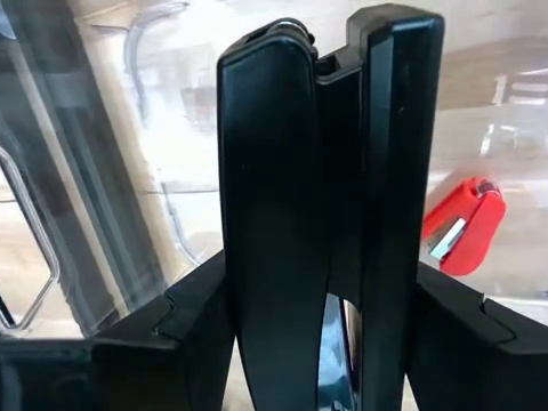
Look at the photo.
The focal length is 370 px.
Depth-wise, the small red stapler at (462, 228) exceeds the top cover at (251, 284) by 7 cm.
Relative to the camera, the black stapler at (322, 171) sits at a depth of 7 cm.
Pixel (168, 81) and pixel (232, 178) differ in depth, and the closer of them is pixel (232, 178).
